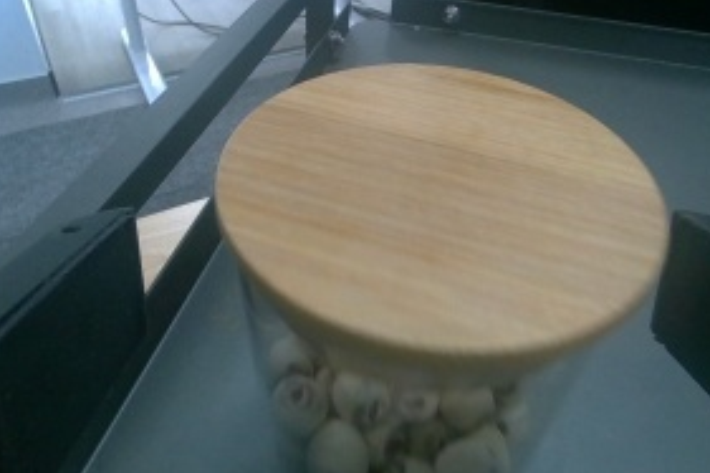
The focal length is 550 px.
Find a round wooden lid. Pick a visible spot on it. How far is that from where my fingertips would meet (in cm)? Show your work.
Where the fingertips would meet: at (397, 231), depth ≈ 11.4 cm
Round wooden lid: at (443, 213), depth ≈ 7.7 cm
Ahead = object depth − fingertip depth = 7.7 − 11.4 = -3.7 cm
Right of the fingertips ≈ 0.3 cm
Down from the fingertips ≈ -0.5 cm
Straight-line distance = √(ahead² + right² + down²) = √((-3.7)² + 0.3² + (-0.5)²) = 3.7 cm
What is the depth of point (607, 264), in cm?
7.0
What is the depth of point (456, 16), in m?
0.313
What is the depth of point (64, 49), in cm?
171.8
